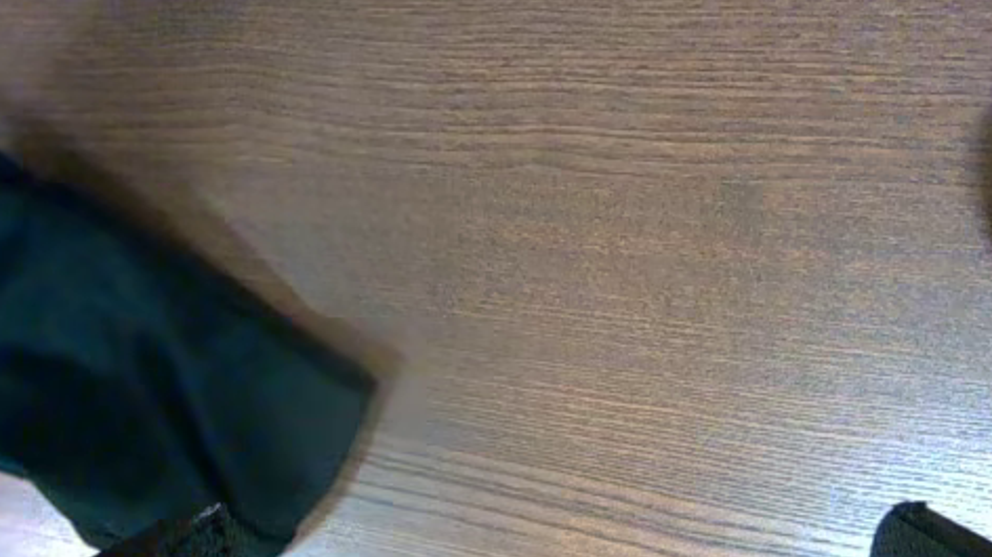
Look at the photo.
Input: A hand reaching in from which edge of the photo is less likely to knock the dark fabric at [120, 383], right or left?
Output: right
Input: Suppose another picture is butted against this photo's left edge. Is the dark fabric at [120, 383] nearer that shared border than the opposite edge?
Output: yes
